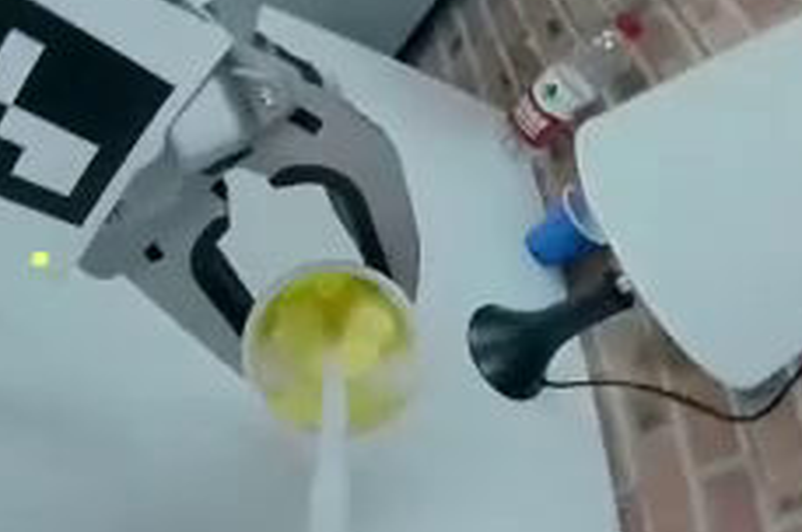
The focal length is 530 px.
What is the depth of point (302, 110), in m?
0.17
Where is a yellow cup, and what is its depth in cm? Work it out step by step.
Position in the image: (348, 316)
Opposite edges: (243, 348), (415, 348)
Span in pixels = 415 - 243 = 172 px
Physical span: about 6.9 cm
Depth = focal length * physical span / span in pixels = 530 * 6.9 / 172 = 21.3 cm
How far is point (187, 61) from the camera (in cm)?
12.8
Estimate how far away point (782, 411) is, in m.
0.35
